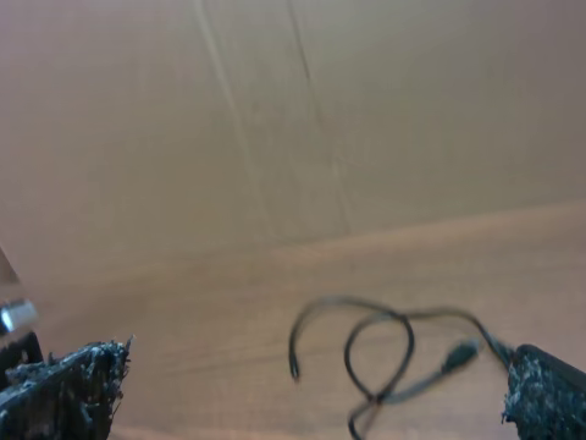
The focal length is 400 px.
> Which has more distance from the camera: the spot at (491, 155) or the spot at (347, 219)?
The spot at (347, 219), it's more distant.
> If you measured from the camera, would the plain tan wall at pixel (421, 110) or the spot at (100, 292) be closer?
The plain tan wall at pixel (421, 110) is closer to the camera.
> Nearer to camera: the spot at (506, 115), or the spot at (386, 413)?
Looks like the spot at (386, 413).
